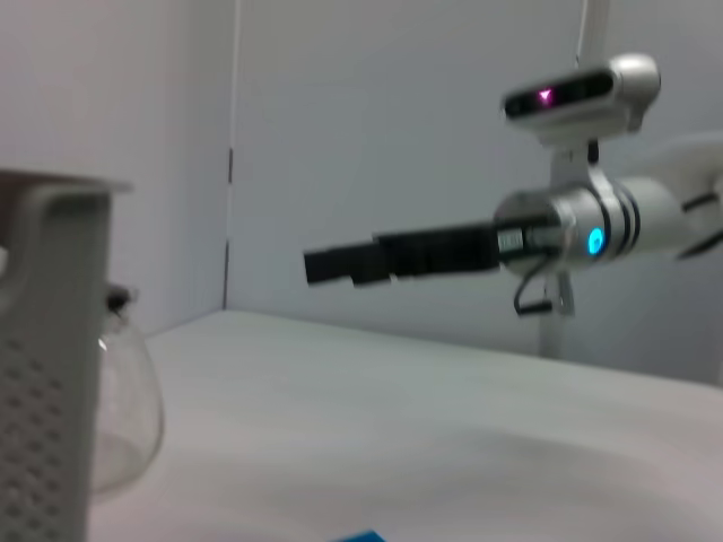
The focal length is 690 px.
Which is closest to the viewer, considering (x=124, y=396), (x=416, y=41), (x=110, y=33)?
(x=124, y=396)

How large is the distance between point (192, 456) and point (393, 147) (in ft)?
1.499

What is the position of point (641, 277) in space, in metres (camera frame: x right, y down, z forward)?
(0.314, 0.002, 0.760)

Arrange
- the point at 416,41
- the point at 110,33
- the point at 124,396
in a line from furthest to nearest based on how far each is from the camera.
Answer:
the point at 416,41, the point at 110,33, the point at 124,396

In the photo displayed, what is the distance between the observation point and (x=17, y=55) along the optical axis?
0.529 meters

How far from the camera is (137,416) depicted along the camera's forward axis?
0.434m

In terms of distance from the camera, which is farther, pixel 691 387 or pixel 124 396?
pixel 691 387

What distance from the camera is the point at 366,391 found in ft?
2.043

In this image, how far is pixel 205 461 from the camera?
46.5cm

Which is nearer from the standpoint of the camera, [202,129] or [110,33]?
[110,33]

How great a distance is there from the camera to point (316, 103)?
817 millimetres

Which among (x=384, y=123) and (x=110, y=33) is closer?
(x=110, y=33)

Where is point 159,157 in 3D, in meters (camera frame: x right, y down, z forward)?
(-0.203, -0.123, 0.720)

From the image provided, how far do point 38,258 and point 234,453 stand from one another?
0.939 ft

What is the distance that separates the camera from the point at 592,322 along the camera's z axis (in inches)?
30.72

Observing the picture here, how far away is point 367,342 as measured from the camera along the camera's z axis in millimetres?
786

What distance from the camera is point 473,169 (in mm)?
784

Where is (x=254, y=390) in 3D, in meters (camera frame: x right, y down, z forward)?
(-0.088, 0.101, 0.606)

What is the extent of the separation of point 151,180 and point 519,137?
1.308 ft

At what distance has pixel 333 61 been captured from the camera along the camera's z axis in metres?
0.804

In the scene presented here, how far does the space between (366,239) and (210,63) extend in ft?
0.884

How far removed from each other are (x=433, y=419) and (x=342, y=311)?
30.4cm

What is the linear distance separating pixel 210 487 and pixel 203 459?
0.130 ft
